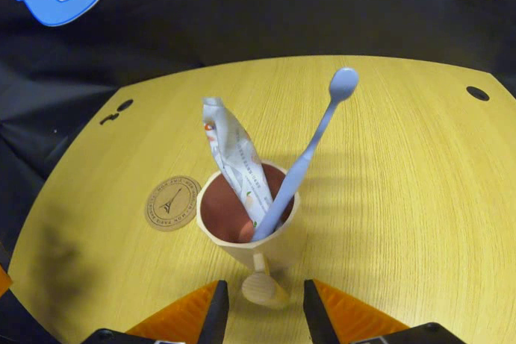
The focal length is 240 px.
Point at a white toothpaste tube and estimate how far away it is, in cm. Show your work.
Position in the image: (234, 169)
Endpoints: (219, 167), (255, 149)
Apparent size = √((255 − 219)² + (167 − 149)²) = 40 px
True size ≈ 2.8 cm
Depth = focal length × true size / apparent size = 240 × 2.8 / 40 = 16.8 cm
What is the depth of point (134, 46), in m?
0.464
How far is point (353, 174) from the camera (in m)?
0.261
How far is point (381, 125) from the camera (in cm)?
29.6
